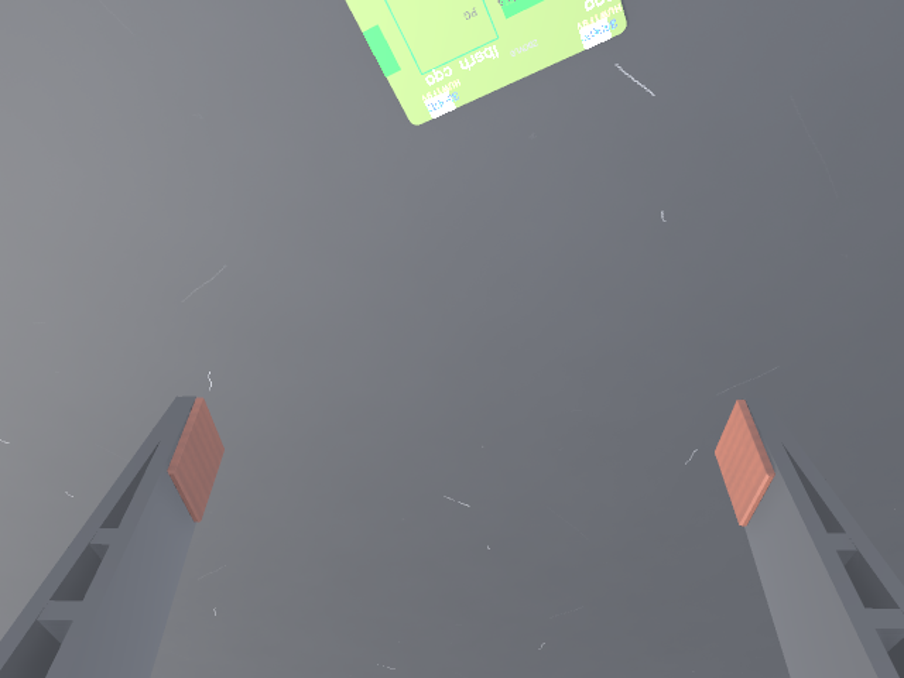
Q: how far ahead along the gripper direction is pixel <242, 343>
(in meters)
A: 0.164 m
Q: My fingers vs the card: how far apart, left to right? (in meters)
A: right: 0.003 m
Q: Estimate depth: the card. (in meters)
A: 0.236 m
